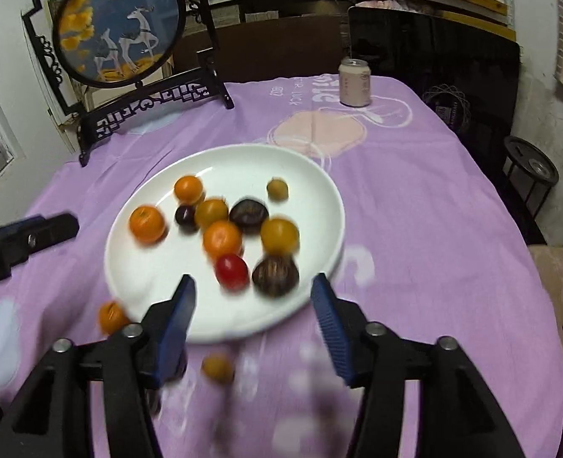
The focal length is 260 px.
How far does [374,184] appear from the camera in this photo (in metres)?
0.302

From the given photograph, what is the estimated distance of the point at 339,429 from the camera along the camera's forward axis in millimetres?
145

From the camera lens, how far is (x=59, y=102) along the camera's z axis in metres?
0.381

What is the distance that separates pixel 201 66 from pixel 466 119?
1.232 meters

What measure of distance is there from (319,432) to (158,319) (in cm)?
15.2

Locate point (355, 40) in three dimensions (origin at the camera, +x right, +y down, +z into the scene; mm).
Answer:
(338, -782, 850)

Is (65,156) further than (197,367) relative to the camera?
Yes

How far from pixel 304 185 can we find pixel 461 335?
0.750ft

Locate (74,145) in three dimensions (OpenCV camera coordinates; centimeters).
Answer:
(-123.6, -48.6, 112.7)

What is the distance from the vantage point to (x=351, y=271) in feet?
0.765

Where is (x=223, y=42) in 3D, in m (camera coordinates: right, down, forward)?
(-0.252, -0.865, 0.959)

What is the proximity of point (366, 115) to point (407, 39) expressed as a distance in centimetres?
282.5

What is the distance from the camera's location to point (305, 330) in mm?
204

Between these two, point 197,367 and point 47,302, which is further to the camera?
point 47,302

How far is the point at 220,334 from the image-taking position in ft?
0.571

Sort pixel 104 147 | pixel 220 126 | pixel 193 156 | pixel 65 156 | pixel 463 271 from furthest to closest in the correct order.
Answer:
pixel 65 156 > pixel 104 147 > pixel 220 126 > pixel 193 156 > pixel 463 271

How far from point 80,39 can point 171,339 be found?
620 millimetres

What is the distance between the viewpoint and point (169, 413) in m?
0.159

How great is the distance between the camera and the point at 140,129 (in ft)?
1.722

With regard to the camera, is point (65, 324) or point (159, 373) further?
point (65, 324)

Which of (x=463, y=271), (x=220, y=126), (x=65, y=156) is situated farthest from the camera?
(x=65, y=156)

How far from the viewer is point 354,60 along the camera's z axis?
0.421m

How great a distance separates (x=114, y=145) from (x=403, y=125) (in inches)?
23.35
